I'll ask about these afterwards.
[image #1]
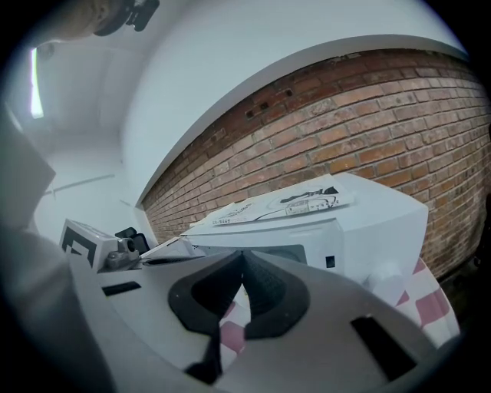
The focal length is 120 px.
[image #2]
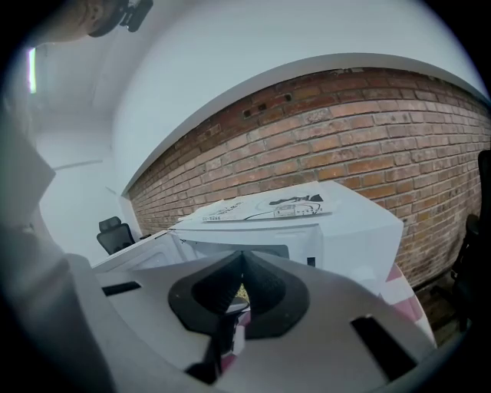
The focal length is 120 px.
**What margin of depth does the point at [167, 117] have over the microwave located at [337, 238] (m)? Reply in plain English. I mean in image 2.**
0.412 m farther.

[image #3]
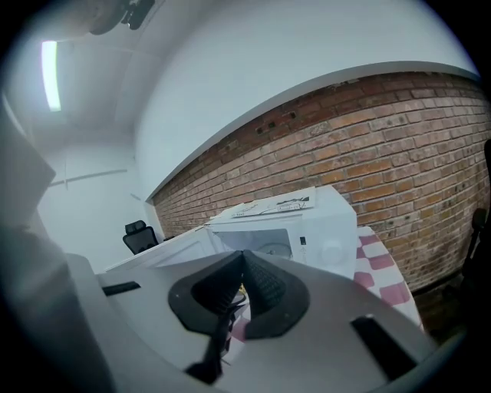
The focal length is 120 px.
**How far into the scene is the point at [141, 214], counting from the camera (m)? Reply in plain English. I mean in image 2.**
It's 1.359 m away.

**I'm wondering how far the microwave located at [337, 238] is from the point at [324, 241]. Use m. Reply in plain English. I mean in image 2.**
I get 0.014 m.

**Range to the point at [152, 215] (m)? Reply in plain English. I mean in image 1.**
That's 1.496 m.

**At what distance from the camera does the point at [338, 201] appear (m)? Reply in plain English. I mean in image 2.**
Depth: 0.160 m.

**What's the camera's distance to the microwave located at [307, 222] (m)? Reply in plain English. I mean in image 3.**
Maybe 0.195 m.

